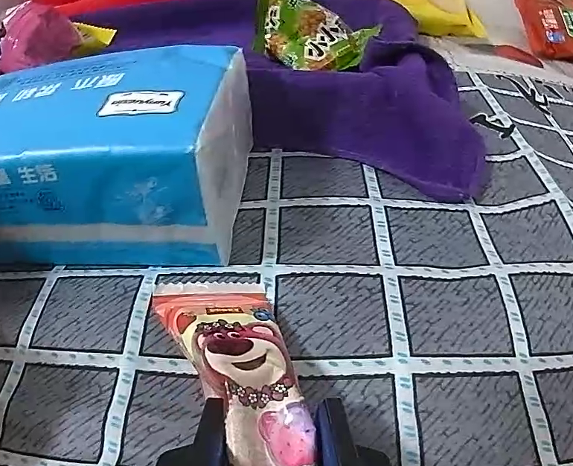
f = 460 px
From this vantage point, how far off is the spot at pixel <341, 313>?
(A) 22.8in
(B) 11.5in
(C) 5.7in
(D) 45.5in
(C) 5.7in
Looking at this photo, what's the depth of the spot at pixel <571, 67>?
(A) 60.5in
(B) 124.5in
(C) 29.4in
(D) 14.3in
(D) 14.3in
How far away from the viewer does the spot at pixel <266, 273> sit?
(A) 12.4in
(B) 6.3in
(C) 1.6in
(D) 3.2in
(B) 6.3in
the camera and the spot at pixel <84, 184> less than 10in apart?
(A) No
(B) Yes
(B) Yes
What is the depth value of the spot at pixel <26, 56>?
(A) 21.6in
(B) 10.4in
(B) 10.4in
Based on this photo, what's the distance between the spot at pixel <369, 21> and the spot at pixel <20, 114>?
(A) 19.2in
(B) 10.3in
(B) 10.3in
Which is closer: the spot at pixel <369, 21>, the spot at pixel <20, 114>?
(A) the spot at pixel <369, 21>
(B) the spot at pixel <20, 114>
(B) the spot at pixel <20, 114>
